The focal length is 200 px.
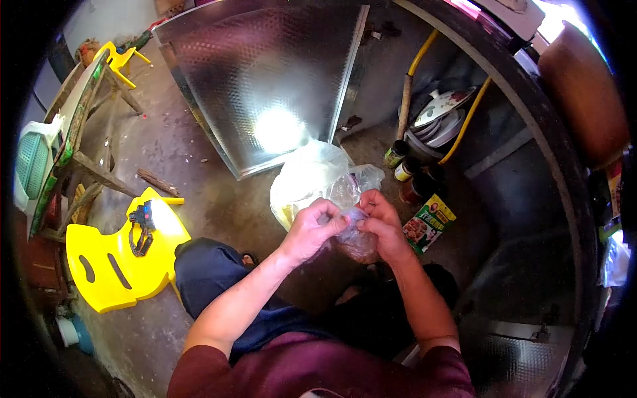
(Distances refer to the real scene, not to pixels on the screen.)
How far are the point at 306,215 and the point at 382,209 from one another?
122 mm

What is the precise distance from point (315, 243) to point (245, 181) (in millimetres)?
645

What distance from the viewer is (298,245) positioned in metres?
0.291

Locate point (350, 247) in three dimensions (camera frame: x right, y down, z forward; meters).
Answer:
(0.041, 0.083, 0.331)

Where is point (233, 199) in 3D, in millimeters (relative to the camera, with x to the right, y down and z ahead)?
(-397, 7, 808)

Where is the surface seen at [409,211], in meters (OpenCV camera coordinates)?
(0.319, 0.054, 0.734)

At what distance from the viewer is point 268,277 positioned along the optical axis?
0.282 m

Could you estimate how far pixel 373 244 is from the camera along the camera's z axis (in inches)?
13.15

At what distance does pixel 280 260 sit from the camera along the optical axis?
0.285 meters

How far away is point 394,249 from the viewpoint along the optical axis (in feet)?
0.985

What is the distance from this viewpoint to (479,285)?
0.593 meters

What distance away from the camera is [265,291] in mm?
285

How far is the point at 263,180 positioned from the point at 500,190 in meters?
1.036

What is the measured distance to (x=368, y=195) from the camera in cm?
32.9

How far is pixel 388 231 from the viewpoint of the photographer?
296 millimetres
